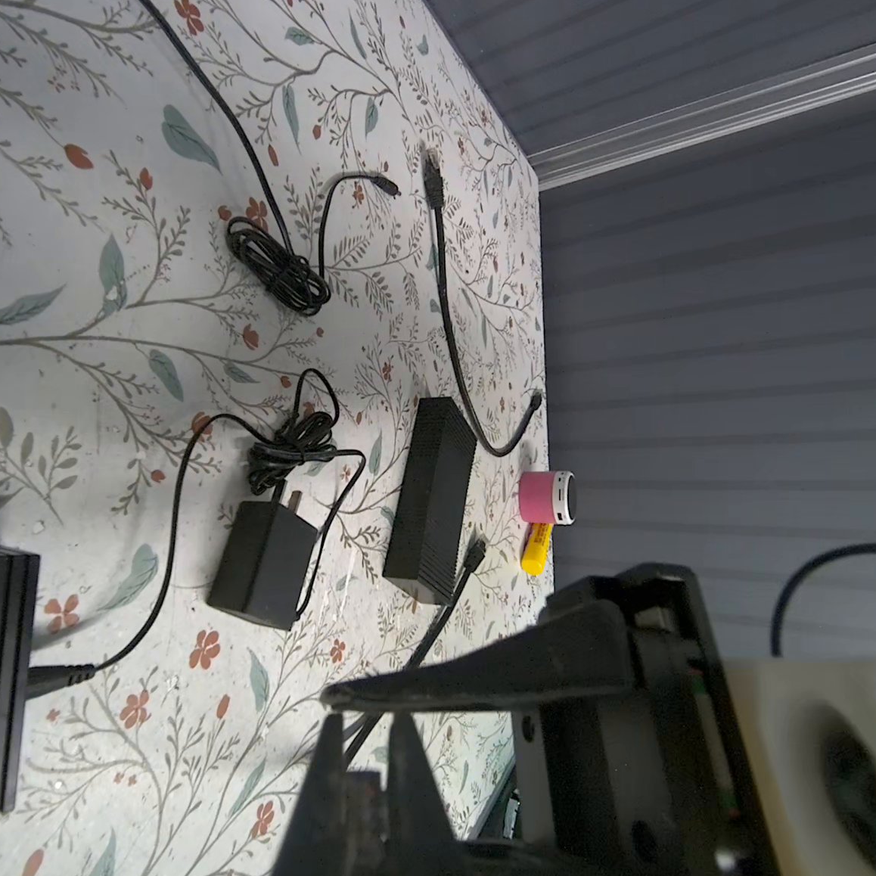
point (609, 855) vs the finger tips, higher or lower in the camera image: Lower.
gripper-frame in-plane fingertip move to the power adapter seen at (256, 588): Left: 5 centimeters / down: 6 centimeters.
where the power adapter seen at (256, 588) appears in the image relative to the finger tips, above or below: Above.
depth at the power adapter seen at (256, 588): 22 centimeters.
